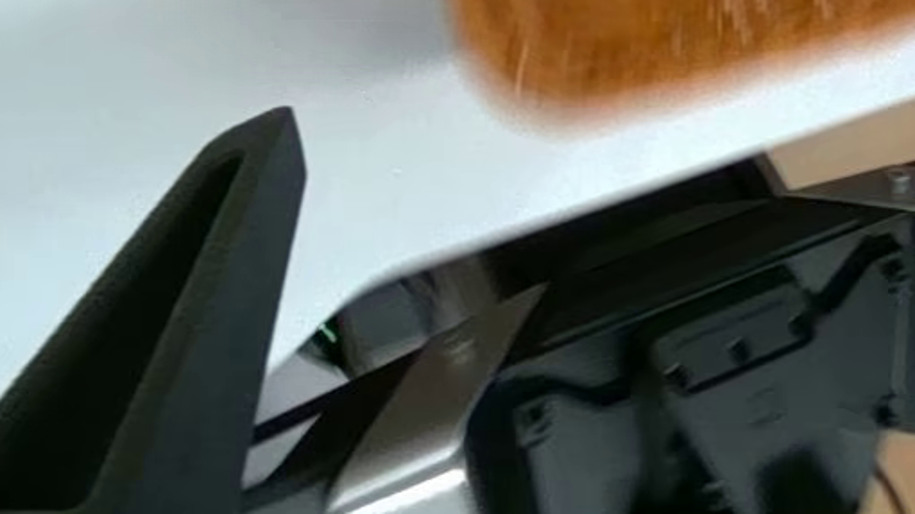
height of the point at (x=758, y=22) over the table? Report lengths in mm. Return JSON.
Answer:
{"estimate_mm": 87}
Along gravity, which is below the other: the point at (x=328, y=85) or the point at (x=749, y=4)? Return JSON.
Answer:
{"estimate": "point at (x=328, y=85)"}
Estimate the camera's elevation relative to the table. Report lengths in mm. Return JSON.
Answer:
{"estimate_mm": 309}
